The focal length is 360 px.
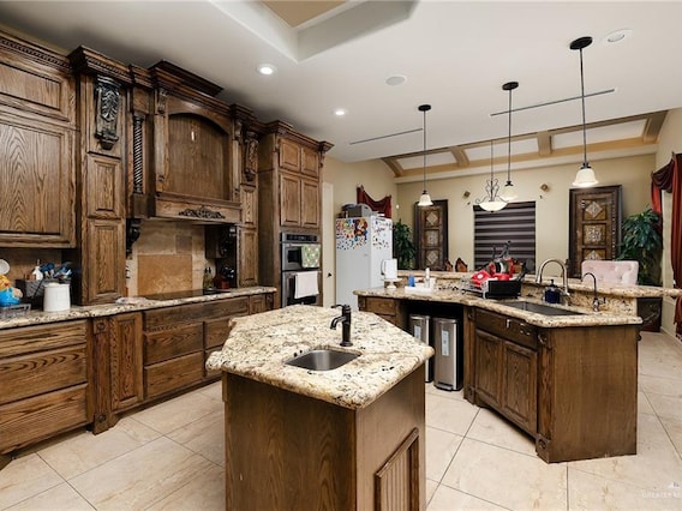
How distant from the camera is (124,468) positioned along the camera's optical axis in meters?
2.07

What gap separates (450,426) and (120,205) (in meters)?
3.03

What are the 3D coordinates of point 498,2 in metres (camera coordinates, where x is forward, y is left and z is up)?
(2.27, -0.99, 1.59)

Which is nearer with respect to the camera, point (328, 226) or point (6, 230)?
point (6, 230)

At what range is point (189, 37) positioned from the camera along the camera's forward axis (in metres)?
2.56

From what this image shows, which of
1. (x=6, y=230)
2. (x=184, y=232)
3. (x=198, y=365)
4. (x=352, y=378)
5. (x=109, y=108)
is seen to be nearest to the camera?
(x=352, y=378)

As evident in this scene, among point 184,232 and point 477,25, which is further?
point 184,232

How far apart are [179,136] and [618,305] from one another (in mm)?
3724

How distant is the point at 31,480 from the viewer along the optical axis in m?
1.94

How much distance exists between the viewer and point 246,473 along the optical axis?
1.40 m

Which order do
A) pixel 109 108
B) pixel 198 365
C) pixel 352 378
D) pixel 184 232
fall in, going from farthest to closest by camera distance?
pixel 184 232, pixel 198 365, pixel 109 108, pixel 352 378

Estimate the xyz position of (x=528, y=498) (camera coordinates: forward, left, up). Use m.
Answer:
(1.89, -0.98, -1.27)

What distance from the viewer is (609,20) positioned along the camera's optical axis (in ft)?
8.06

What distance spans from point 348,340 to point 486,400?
1.84 metres

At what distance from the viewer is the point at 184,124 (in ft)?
10.8

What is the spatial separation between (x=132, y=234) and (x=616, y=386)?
11.8 ft

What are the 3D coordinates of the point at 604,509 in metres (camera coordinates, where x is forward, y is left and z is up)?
(1.82, -1.31, -1.26)

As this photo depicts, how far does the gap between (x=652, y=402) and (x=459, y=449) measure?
1.99m

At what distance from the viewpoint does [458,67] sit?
3040 mm

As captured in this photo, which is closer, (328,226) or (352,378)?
(352,378)

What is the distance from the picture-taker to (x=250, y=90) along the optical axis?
344 cm

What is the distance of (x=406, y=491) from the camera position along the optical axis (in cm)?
148

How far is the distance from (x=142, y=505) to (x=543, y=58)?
13.2ft
